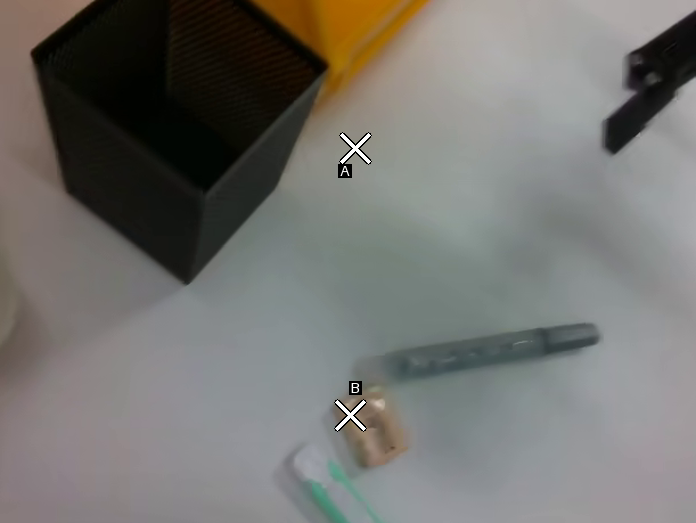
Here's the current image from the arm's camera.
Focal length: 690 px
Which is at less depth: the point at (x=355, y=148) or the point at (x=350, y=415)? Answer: The point at (x=350, y=415)
